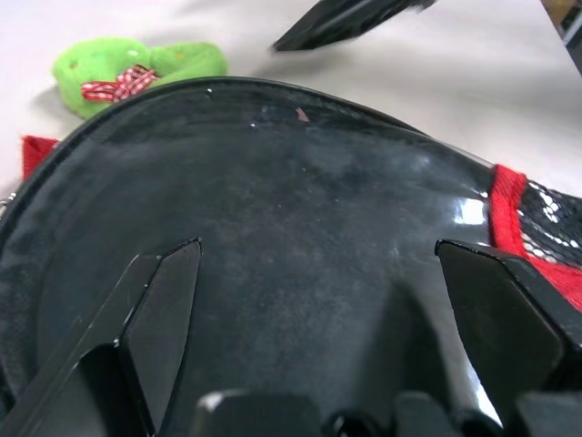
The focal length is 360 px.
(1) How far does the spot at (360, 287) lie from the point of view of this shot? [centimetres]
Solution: Approx. 11.1 centimetres
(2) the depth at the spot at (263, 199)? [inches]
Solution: Approx. 5.1 inches
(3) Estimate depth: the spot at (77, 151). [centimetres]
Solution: Approx. 12.7 centimetres
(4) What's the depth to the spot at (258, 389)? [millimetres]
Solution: Approx. 91 millimetres
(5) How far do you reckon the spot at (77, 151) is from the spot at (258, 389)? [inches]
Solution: Approx. 4.0 inches
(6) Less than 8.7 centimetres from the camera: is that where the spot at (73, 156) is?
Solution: Nope
